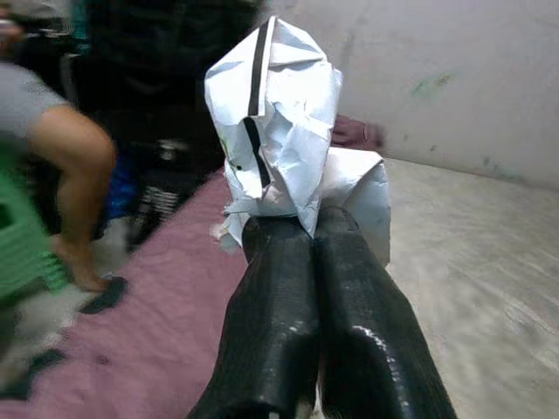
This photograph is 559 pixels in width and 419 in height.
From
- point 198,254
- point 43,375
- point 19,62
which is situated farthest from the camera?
point 19,62

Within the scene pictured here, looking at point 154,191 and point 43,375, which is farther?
point 154,191

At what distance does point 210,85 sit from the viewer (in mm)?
94

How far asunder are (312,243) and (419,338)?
0.091ft

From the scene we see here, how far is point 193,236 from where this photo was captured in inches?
28.71

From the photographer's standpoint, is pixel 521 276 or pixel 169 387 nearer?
pixel 169 387

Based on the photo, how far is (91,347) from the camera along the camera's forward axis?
46.2 centimetres

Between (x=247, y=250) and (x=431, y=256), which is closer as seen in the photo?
(x=247, y=250)

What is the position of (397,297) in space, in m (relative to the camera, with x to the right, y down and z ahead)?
(0.022, 0.016, 0.064)

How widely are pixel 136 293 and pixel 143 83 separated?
0.676m

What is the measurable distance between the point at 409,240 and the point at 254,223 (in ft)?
2.691

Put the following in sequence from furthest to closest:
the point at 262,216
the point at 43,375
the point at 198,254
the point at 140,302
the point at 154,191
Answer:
the point at 154,191 > the point at 198,254 > the point at 140,302 > the point at 43,375 > the point at 262,216

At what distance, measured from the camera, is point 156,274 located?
1.985 feet

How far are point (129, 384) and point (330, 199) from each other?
0.368 meters

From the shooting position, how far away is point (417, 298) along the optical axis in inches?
26.45

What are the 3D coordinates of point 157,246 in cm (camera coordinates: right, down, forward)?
(-23.3, 7.3, 68.2)

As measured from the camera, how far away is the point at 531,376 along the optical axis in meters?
0.546

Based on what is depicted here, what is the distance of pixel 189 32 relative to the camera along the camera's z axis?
36.02 inches

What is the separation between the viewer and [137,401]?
0.358 meters

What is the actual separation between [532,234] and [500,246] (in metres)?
0.143

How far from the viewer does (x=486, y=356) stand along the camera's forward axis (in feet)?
1.872

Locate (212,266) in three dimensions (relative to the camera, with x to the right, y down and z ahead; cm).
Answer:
(-12.1, 10.7, 64.9)

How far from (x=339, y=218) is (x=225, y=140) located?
0.035 m
